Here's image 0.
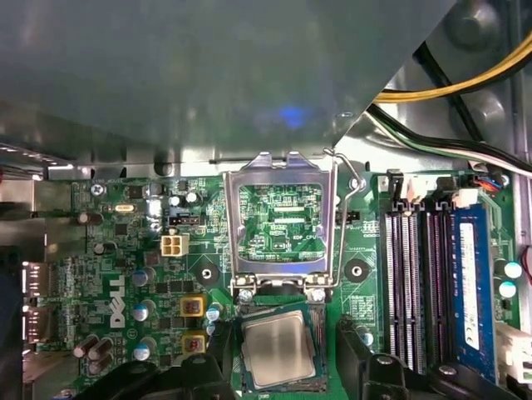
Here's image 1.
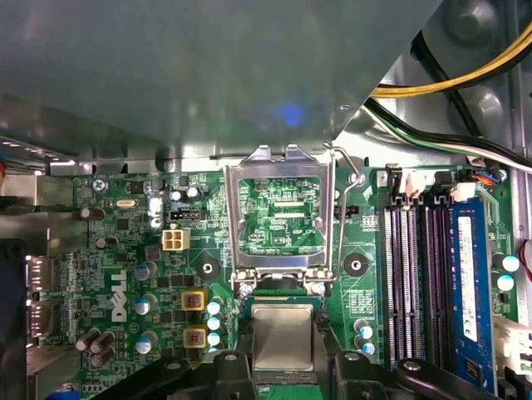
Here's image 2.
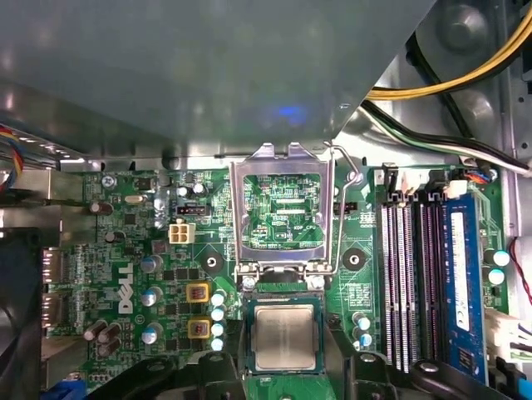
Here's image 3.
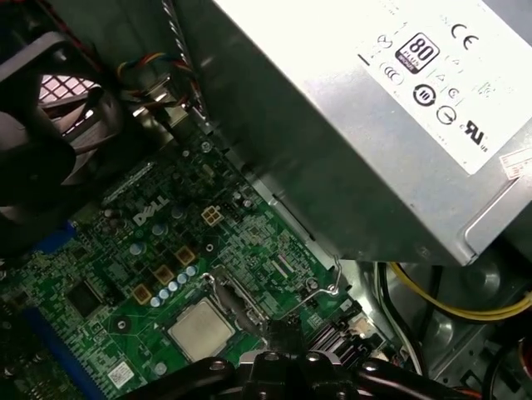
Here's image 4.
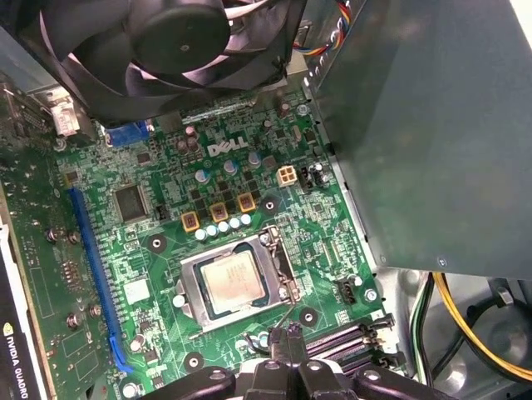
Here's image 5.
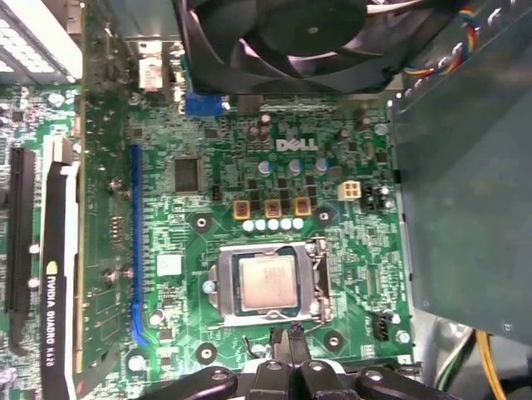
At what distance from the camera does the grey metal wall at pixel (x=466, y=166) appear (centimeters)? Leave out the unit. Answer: 16.2
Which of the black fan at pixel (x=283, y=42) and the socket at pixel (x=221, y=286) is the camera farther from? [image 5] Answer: socket
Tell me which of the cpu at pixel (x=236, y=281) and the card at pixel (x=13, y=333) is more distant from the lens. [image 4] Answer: cpu
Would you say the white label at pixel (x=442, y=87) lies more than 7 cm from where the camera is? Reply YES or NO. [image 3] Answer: YES
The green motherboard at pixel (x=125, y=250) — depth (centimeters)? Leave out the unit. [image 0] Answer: 16.8
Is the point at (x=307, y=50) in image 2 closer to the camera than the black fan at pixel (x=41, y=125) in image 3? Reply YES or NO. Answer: YES
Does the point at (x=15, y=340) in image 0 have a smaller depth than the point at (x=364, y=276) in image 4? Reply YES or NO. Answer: YES
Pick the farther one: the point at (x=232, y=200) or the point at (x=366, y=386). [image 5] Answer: point at (x=232, y=200)
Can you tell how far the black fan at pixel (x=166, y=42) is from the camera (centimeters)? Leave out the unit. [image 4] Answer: 11.7
